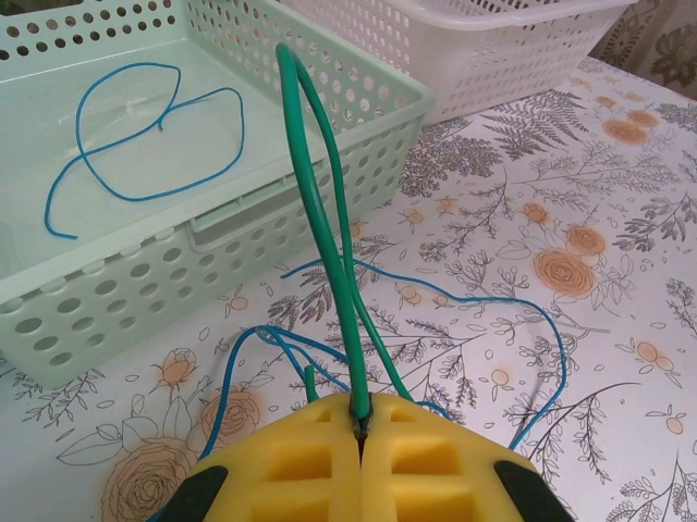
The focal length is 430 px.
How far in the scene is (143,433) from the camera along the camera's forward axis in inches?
7.54

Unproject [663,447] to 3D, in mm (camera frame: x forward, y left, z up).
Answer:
(206, -153, -91)

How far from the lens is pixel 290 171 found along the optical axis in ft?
0.635

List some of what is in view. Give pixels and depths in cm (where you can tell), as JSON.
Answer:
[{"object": "flowered tablecloth", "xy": [610, 218], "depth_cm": 31.7}, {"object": "green cable", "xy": [317, 223]}]

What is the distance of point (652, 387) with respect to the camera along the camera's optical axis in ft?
0.746

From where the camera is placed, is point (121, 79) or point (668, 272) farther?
point (121, 79)

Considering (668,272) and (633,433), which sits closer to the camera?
(633,433)

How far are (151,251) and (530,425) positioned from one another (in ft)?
0.632

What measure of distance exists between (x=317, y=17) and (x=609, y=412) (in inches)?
16.16

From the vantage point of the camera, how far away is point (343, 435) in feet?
0.238

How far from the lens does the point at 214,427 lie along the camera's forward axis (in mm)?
181

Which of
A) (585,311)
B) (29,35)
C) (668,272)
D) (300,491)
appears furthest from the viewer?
(29,35)

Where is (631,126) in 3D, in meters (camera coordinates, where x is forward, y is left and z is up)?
(0.408, -0.271, 0.131)

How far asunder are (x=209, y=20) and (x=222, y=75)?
0.052 m

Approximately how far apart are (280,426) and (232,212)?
12.7 centimetres

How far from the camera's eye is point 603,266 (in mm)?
283

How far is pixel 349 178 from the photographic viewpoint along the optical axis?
0.810 feet

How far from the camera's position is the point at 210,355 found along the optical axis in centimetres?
21.9
